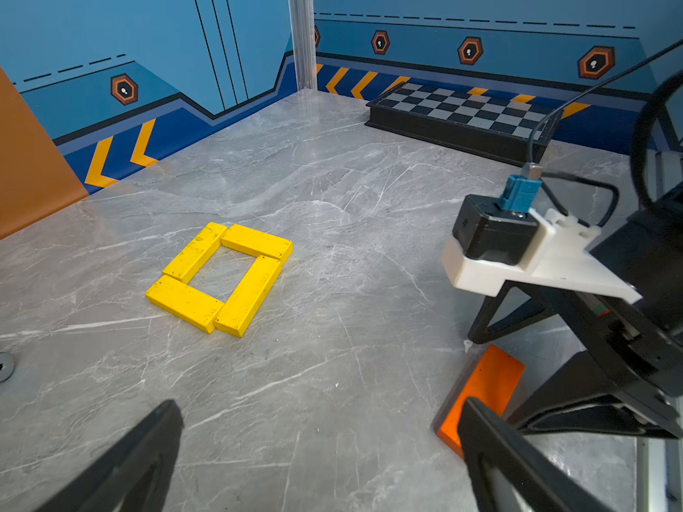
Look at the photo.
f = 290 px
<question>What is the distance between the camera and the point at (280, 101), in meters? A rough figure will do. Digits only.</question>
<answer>0.72</answer>
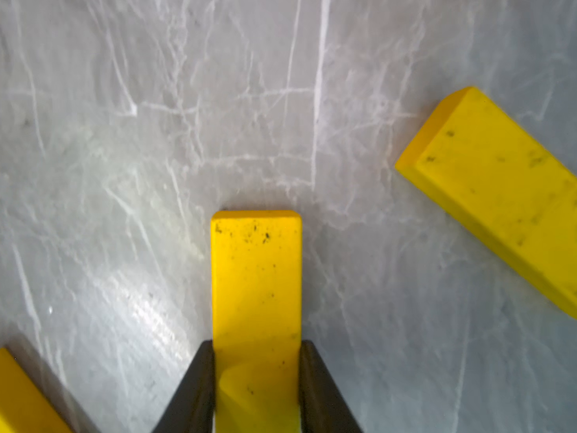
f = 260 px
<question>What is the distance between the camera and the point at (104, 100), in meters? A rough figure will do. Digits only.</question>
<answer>0.09</answer>
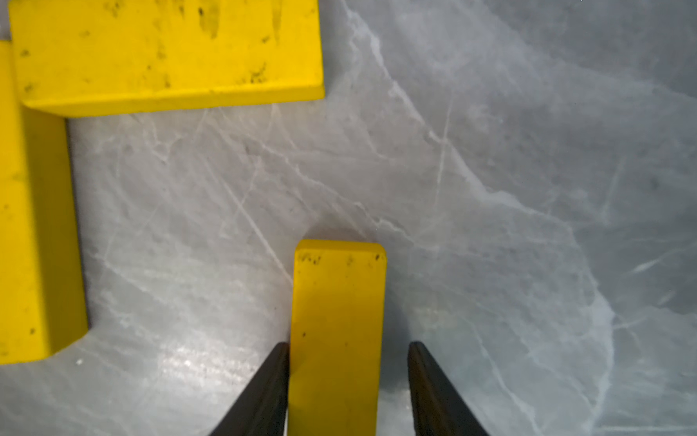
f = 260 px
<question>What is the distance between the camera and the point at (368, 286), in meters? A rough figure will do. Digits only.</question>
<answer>0.08</answer>
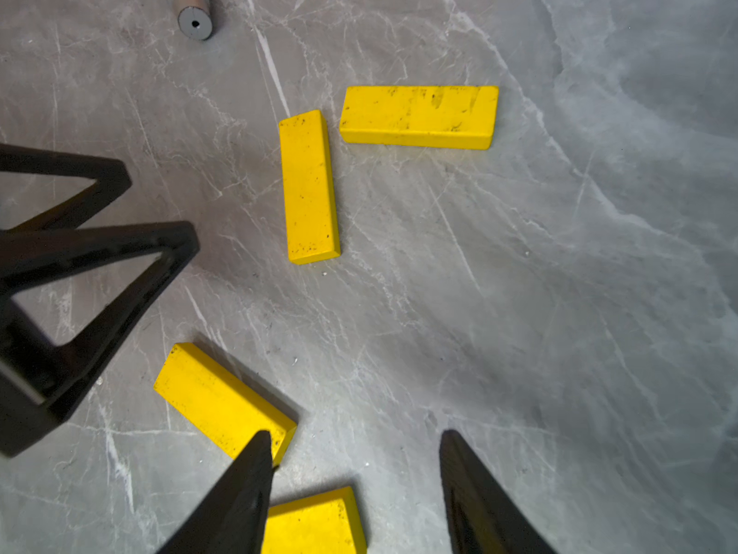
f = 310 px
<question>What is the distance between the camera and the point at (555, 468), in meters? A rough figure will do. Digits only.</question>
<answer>0.15</answer>
